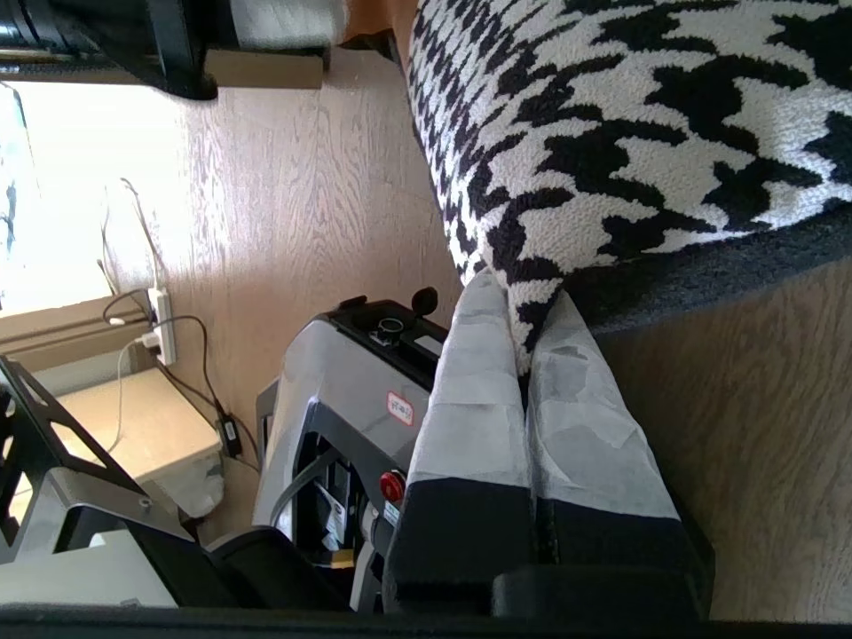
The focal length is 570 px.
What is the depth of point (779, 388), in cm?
52.0
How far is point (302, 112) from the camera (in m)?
0.91
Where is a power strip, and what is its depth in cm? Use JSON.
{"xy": [159, 298], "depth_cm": 148.6}
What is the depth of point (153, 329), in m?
1.53
